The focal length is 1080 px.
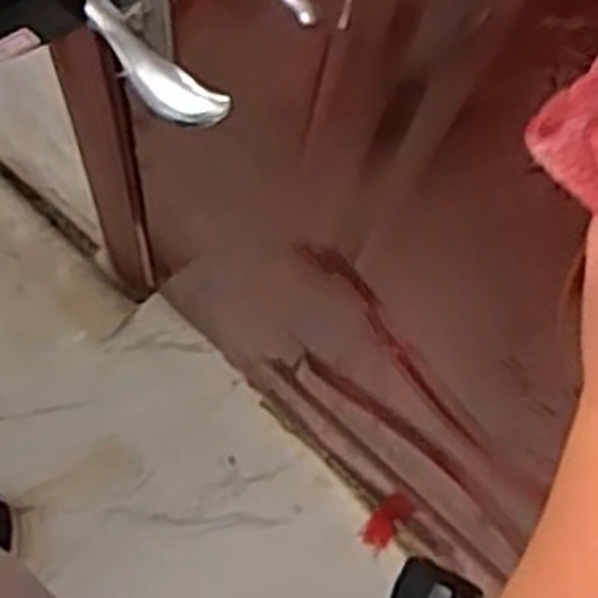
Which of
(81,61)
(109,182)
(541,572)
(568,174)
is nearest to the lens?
(568,174)

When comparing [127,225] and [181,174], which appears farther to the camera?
[181,174]

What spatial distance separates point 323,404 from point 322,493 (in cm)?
26.0

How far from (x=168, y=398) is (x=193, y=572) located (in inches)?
9.92

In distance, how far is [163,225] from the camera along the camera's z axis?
165.3 centimetres

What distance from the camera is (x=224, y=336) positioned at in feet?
5.339

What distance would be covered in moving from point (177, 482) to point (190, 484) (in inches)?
0.73

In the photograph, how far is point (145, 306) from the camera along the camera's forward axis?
1619mm

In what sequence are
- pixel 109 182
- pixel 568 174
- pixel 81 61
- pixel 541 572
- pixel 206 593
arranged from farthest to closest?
pixel 206 593
pixel 109 182
pixel 81 61
pixel 541 572
pixel 568 174

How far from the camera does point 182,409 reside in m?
1.593

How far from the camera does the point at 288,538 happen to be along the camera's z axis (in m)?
1.546

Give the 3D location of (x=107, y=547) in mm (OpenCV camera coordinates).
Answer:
(-276, 359, 1548)

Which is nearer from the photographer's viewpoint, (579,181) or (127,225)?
(579,181)

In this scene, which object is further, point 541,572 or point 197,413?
point 197,413

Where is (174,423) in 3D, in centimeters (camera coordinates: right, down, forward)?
(-18.5, 18.4, 158.8)

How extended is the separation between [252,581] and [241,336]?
355 millimetres

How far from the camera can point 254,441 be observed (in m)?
1.580

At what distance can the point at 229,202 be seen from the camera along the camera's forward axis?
1.602 meters

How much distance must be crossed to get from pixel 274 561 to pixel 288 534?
43mm

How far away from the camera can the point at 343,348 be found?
1.524 m

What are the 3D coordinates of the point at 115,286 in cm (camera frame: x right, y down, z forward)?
(-27.5, -1.9, 160.4)

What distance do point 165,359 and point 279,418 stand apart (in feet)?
0.629

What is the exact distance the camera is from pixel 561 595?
1.337 feet
